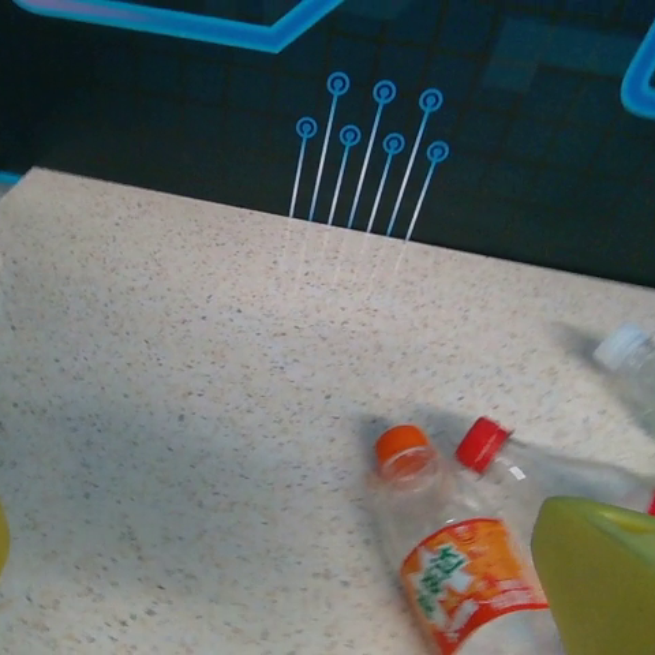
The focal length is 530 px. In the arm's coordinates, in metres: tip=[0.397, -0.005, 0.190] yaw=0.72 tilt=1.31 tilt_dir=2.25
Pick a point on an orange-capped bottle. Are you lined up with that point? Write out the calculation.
Orange-capped bottle: at (459, 558)
Spot straight below the gripper: below the picture
Error right in the picture ≈ 0.099 m
Error up in the picture ≈ 0.054 m
Picture right, in the arm's axes = (cos(yaw), sin(yaw)) = (cos(0.72), sin(0.72)) = (0.752, 0.659)
Picture up, in the arm's axes = (-sin(yaw), cos(yaw)) = (-0.659, 0.752)
Move = error right × picture right + error up × picture up = 0.099 × (0.752, 0.659) + 0.054 × (-0.659, 0.752) = (0.039, 0.106) m
New position = tip + move = (0.397, -0.005) + (0.039, 0.106) = (0.436, 0.101) m
Distance to move = √(0.039² + 0.106²) = 0.113 m
Lined up (within 0.02 m)? 0.113 ≥ 0.02, so no
